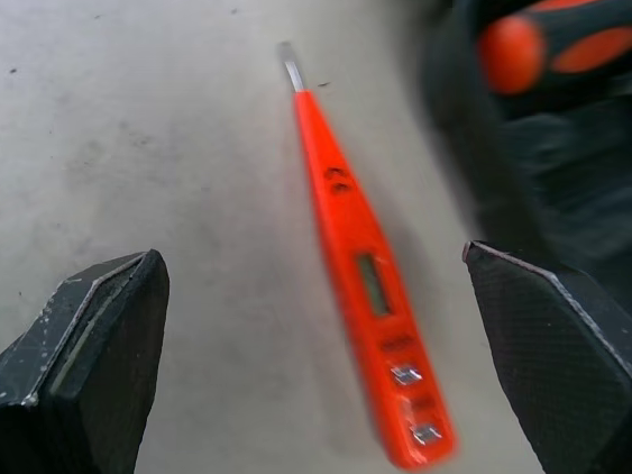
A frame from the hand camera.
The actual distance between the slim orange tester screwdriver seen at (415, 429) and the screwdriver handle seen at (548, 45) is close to 12 cm.
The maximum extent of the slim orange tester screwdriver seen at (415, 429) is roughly 13 cm.
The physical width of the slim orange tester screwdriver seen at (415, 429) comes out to 2 cm.
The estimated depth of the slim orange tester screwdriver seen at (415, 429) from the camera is 11 cm.
